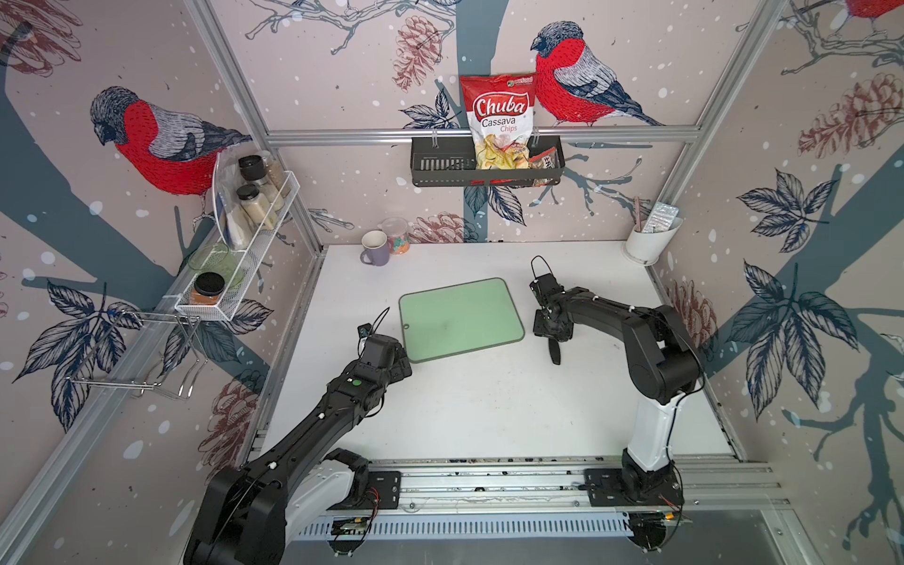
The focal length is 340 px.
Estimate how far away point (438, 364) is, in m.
0.941
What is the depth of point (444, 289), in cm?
109.7
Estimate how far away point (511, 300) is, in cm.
106.9
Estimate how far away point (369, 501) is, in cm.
72.4
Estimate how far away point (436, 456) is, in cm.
81.6
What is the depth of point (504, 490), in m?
0.753
